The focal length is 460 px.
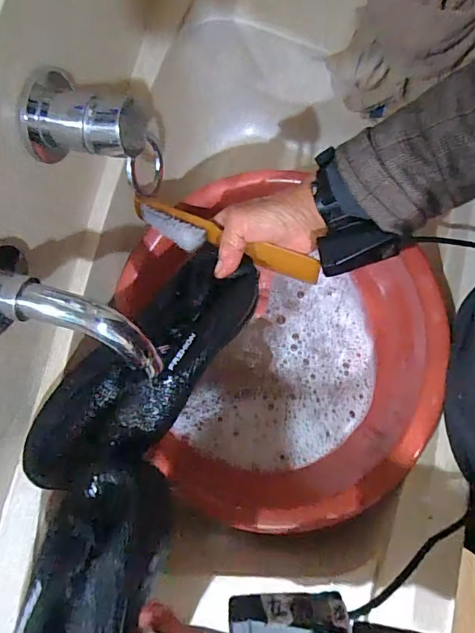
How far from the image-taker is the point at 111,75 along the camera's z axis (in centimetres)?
53.2

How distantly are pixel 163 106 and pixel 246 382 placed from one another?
366 millimetres

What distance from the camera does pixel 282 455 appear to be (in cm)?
53.5

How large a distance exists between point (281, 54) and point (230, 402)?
1.352 ft

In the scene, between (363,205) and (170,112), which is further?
(170,112)

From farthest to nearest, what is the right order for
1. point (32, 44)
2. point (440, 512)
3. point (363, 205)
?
point (32, 44), point (440, 512), point (363, 205)

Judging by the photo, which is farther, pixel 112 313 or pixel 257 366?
pixel 257 366

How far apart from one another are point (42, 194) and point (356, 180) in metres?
0.275

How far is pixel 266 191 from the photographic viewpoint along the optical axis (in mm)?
485

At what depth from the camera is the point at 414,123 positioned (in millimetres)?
339

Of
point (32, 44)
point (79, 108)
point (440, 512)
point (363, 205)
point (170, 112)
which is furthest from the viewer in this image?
point (170, 112)

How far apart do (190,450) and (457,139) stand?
410 millimetres

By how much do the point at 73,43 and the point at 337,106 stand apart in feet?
1.049

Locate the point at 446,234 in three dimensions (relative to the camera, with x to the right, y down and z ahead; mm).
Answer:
(211, -85, 449)

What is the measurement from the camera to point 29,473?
418mm

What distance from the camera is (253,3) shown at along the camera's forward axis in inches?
19.98

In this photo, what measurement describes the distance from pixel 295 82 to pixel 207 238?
0.246 meters

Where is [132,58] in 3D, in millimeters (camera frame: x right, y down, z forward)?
(-127, -316, 526)

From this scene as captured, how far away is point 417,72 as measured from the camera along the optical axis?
0.418m

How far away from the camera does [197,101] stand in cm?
57.4

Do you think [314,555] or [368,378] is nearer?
[314,555]

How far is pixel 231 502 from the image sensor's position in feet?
1.593

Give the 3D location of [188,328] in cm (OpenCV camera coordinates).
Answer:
(-4.6, 0.8, 44.0)
